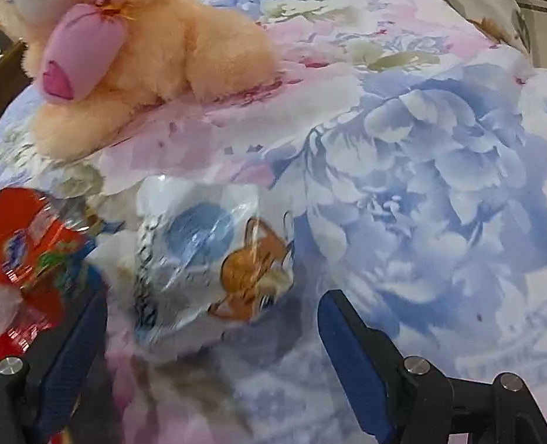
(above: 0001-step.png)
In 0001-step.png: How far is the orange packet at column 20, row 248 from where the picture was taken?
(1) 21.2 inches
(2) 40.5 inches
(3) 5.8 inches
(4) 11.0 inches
(3)
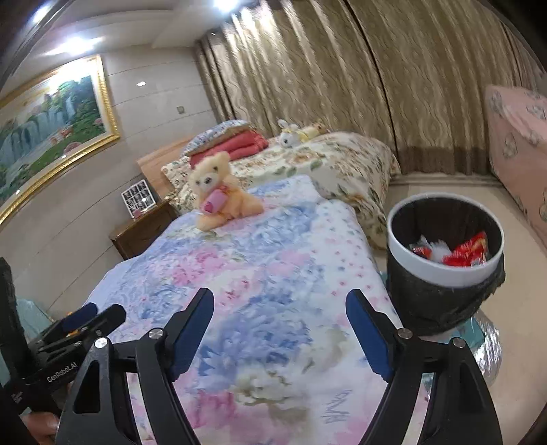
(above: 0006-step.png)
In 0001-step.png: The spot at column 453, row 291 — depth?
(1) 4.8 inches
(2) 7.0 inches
(1)
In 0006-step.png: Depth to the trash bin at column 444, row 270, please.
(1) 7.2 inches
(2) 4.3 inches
(1)
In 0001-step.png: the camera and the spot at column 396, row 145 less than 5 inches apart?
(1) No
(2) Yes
(1)
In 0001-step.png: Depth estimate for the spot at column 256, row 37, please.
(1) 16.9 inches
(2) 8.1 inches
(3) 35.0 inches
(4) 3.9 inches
(2)
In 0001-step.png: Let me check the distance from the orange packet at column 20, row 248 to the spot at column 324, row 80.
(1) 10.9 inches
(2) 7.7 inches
(2)
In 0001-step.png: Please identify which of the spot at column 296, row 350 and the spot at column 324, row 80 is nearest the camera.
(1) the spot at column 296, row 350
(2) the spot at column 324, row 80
(1)
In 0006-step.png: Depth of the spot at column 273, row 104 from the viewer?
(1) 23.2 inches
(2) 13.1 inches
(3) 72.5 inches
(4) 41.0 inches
(3)
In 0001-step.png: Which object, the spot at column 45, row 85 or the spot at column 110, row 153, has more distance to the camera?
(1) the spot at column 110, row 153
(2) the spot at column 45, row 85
(1)
